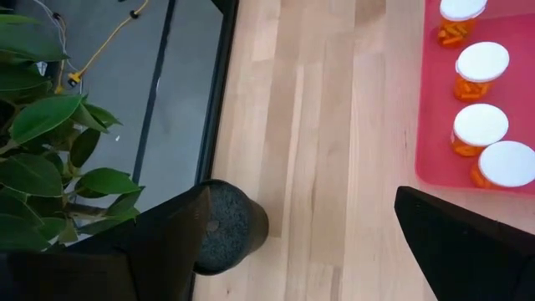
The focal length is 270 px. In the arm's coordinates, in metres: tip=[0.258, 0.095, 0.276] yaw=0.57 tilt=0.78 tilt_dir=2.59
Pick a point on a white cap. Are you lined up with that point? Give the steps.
White cap: at (507, 157)
Going straight down, the gripper lands at: (364, 233)
Gap right in the picture: about 0.147 m
Gap up in the picture: about 0.064 m
Picture right, in the arm's axes = (cos(yaw), sin(yaw)) = (cos(0.57), sin(0.57)) = (0.842, 0.540)
Picture up, in the arm's axes = (-sin(yaw), cos(yaw)) = (-0.540, 0.842)
Move = gap right * picture right + gap up * picture up = 0.147 * (0.842, 0.540) + 0.064 * (-0.540, 0.842) = (0.089, 0.133) m
Goal = tip + move = (0.258, 0.095) + (0.089, 0.133) = (0.347, 0.228) m
Length of the move = sqrt(0.089^2 + 0.133^2) = 0.160 m
Lined up (within 0.02 m)? 0.160 >= 0.02, so no
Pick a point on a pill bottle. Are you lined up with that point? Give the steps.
Pill bottle: at (481, 121)
Going straight down, the gripper lands at: (364, 233)
Gap right in the picture: about 0.135 m
Gap up in the picture: about 0.105 m
Picture right, in the arm's axes = (cos(yaw), sin(yaw)) = (cos(0.57), sin(0.57)) = (0.842, 0.540)
Picture up, in the arm's axes = (-sin(yaw), cos(yaw)) = (-0.540, 0.842)
Move = gap right * picture right + gap up * picture up = 0.135 * (0.842, 0.540) + 0.105 * (-0.540, 0.842) = (0.057, 0.161) m
Goal = tip + move = (0.258, 0.095) + (0.057, 0.161) = (0.315, 0.256) m
Length of the move = sqrt(0.057^2 + 0.161^2) = 0.171 m
Lined up (within 0.02 m)? 0.171 >= 0.02, so no
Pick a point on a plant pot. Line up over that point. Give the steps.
Plant pot: at (238, 224)
Going straight down, the gripper lands at: (364, 233)
Gap right in the picture: about -0.144 m
Gap up in the picture: about 0.010 m
Picture right, in the arm's axes = (cos(yaw), sin(yaw)) = (cos(0.57), sin(0.57)) = (0.842, 0.540)
Picture up, in the arm's axes = (-sin(yaw), cos(yaw)) = (-0.540, 0.842)
Move = gap right * picture right + gap up * picture up = -0.144 * (0.842, 0.540) + 0.010 * (-0.540, 0.842) = (-0.127, -0.069) m
Goal = tip + move = (0.258, 0.095) + (-0.127, -0.069) = (0.131, 0.026) m
Length of the move = sqrt((-0.127)^2 + (-0.069)^2) = 0.145 m
Lined up to begin with (within 0.02 m)? 0.145 >= 0.02, so no
